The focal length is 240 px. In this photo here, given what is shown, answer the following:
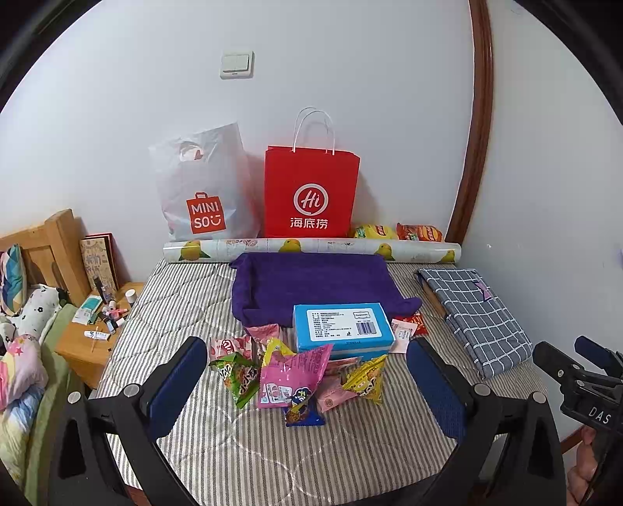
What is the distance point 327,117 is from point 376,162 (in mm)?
201

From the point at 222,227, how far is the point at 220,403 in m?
0.399

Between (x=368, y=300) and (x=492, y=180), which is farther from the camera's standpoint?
(x=492, y=180)

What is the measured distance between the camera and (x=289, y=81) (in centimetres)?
48.8

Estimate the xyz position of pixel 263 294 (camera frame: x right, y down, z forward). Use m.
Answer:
(-0.091, 0.050, 0.494)

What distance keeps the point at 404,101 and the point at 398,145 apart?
5.86 inches

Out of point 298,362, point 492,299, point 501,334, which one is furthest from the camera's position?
point 492,299

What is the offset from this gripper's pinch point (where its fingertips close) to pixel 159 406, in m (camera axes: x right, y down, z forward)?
(-0.050, 0.012, -0.070)

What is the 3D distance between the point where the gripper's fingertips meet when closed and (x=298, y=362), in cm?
17.1

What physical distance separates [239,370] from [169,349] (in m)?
0.160

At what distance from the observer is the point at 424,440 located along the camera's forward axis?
0.255m

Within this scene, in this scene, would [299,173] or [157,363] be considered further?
[299,173]

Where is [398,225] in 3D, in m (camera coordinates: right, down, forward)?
(0.312, -0.152, 0.764)

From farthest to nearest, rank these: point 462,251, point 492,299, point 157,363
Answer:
point 462,251 > point 492,299 > point 157,363

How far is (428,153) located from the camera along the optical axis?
64.2 centimetres

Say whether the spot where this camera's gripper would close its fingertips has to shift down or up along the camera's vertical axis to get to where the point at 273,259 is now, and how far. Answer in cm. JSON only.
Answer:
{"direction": "up", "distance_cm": 6.2}

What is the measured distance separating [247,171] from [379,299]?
1.446ft

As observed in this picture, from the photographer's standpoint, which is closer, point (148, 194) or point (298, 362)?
point (298, 362)

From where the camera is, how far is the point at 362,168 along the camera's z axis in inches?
25.89

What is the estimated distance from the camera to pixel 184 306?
443 millimetres

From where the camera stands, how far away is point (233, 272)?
0.554 m

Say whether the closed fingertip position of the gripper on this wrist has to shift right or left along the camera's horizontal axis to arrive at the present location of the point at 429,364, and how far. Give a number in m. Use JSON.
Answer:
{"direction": "right", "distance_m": 0.050}

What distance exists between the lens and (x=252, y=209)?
1.937 feet

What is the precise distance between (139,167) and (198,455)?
73.8 cm

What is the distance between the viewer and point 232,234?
56.5 cm

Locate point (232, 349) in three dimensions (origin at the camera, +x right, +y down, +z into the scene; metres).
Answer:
(-0.118, 0.125, 0.352)

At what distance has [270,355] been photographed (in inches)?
12.68
